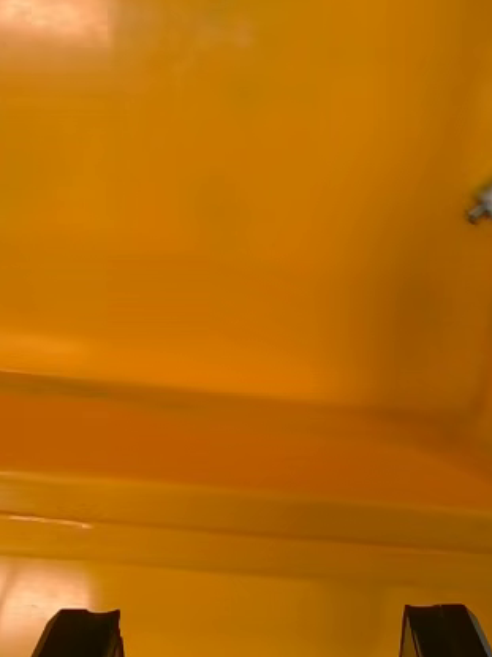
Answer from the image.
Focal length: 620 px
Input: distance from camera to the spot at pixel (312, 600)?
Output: About 28.2 cm
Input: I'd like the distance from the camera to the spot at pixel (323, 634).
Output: About 28.7 cm
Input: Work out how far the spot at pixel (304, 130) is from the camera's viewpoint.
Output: About 22.5 cm
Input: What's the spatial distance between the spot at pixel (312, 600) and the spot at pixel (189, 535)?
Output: About 11.5 cm
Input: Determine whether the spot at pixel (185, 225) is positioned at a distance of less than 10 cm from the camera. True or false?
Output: False
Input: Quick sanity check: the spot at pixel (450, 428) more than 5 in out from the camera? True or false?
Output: True
